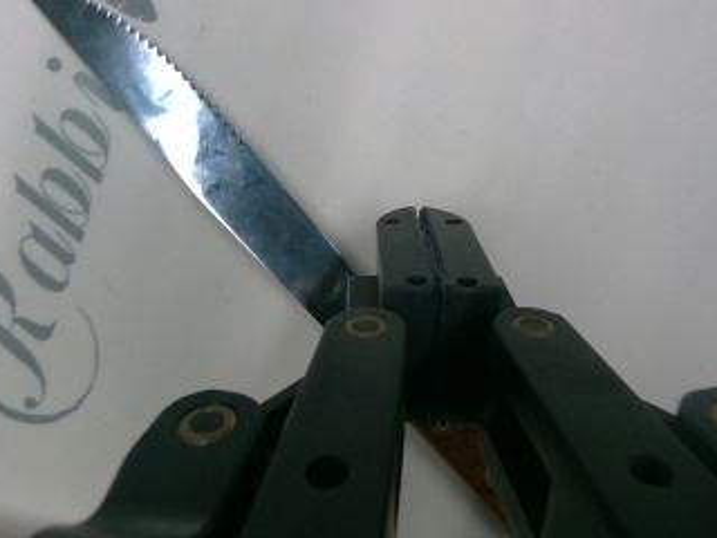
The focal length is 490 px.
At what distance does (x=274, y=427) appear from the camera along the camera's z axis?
0.07 metres

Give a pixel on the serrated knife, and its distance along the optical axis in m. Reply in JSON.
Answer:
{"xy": [213, 169], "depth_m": 0.110}

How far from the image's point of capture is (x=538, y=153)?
4.38 inches

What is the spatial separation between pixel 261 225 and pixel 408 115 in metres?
0.04

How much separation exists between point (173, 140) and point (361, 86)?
0.04 m

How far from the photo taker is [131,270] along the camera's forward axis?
11.1cm

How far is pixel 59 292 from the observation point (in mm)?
110

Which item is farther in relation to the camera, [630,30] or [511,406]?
[630,30]

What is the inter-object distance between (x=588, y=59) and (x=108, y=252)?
11.8 cm

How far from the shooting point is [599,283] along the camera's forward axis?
0.11 meters

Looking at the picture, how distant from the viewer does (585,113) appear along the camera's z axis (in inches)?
4.37

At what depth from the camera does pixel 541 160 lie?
0.11 m

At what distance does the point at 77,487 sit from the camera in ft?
0.37

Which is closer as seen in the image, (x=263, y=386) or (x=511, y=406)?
(x=511, y=406)

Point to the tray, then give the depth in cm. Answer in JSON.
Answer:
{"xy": [637, 135], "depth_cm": 11.2}

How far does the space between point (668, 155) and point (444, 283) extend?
75 millimetres

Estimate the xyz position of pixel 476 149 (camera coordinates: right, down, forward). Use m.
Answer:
(0.027, -0.028, 0.111)

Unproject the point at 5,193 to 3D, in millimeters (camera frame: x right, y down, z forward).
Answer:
(-76, -16, 109)
